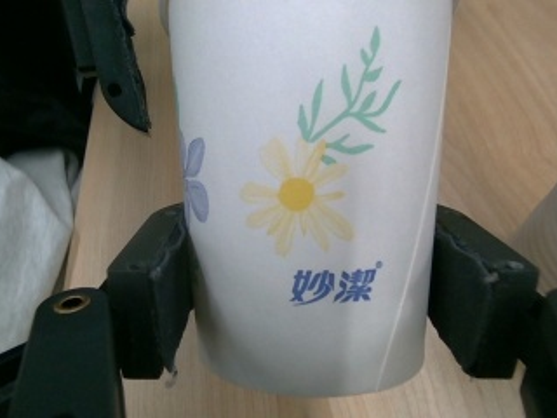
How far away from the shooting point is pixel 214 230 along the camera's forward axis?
7.8cm

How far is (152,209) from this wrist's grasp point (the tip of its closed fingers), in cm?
16.0

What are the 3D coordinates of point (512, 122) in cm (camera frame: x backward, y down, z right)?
(-25.6, -5.8, 15.8)

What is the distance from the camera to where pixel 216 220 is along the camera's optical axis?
77 mm

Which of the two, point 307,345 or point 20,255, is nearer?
point 307,345

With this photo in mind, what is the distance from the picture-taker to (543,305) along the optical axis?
0.217ft

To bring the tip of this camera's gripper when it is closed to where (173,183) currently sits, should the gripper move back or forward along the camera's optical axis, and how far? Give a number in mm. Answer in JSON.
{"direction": "forward", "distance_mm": 143}

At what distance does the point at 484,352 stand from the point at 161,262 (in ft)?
0.210

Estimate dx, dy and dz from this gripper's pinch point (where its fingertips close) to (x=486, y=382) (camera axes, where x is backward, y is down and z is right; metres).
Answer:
(-0.060, 0.073, 0.088)

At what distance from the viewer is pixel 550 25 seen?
309 mm

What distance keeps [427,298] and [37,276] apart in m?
0.210

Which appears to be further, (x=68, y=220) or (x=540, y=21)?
(x=540, y=21)

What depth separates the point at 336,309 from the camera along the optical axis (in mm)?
75

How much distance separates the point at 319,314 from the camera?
0.247ft

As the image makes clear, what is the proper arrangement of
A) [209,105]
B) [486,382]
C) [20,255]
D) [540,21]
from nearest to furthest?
[209,105], [486,382], [20,255], [540,21]

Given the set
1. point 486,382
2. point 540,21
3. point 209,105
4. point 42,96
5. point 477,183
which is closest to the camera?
point 209,105

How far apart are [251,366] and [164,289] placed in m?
0.026

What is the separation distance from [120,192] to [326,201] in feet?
0.720

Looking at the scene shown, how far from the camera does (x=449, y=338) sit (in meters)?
0.082

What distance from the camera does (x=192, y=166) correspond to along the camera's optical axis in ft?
0.257

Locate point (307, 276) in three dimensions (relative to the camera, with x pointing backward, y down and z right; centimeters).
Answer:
(-7.4, 1.3, 0.6)

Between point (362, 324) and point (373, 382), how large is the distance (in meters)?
0.014

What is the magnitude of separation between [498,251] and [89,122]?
31.7 cm

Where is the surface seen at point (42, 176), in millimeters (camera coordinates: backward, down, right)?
(-268, -23, -170)

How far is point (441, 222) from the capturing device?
8.8cm

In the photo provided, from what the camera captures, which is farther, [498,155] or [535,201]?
[498,155]

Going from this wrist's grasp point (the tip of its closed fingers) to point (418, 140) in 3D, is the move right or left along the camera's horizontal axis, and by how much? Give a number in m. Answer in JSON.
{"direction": "right", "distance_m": 0.019}
